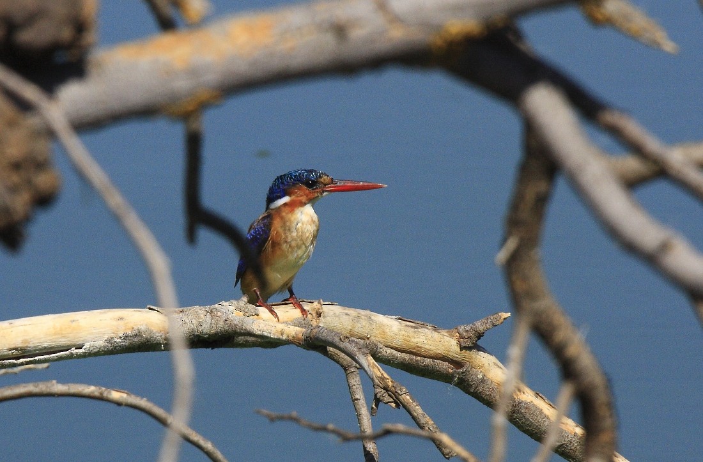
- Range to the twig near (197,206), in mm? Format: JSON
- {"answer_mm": 543}
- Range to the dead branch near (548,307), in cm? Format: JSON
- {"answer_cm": 56.0}
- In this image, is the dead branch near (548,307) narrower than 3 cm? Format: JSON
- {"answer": true}
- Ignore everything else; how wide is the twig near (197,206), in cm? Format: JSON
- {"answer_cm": 0.7}
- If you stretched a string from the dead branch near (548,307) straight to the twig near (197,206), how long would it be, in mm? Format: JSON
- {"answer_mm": 169}
